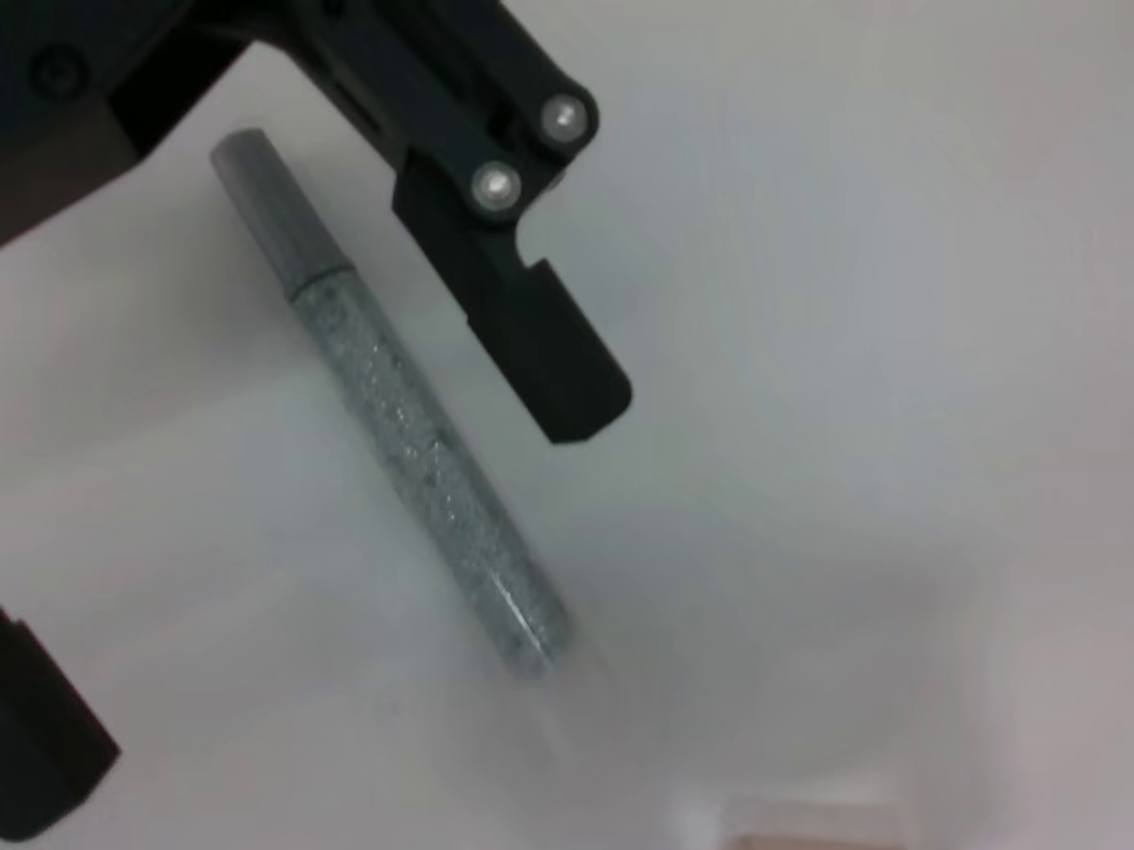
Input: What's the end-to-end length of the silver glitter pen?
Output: roughly 11.2 cm
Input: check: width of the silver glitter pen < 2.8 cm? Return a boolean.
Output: true
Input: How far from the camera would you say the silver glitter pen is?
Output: roughly 19.1 cm
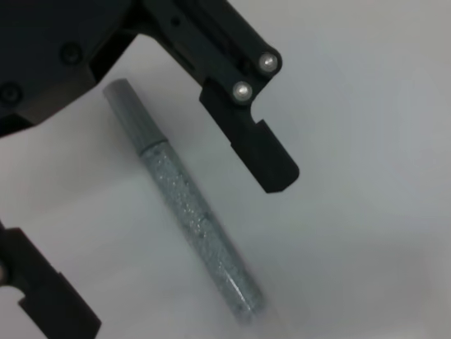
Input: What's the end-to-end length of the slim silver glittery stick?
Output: roughly 11.1 cm
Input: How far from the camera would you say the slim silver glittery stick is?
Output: roughly 20.1 cm
